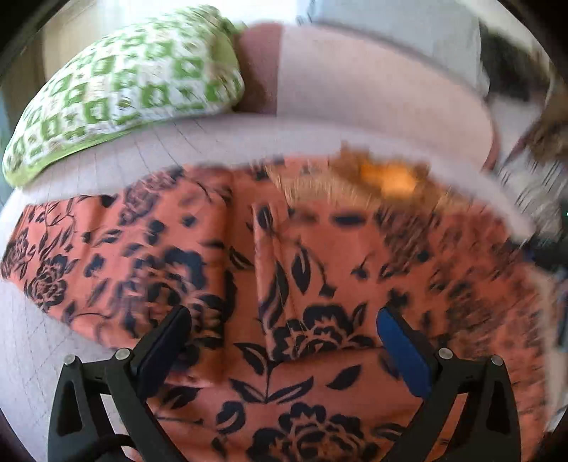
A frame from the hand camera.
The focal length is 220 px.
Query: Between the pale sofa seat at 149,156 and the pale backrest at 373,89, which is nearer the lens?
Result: pale sofa seat
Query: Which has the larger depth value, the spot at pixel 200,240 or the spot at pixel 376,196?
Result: spot at pixel 376,196
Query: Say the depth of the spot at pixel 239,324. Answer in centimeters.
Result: 11.9
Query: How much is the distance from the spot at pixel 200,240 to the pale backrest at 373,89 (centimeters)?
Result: 42.5
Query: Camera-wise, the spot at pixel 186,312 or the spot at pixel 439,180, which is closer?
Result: spot at pixel 186,312
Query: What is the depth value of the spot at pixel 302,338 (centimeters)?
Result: 11.9
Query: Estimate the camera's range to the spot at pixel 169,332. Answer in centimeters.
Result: 7.9
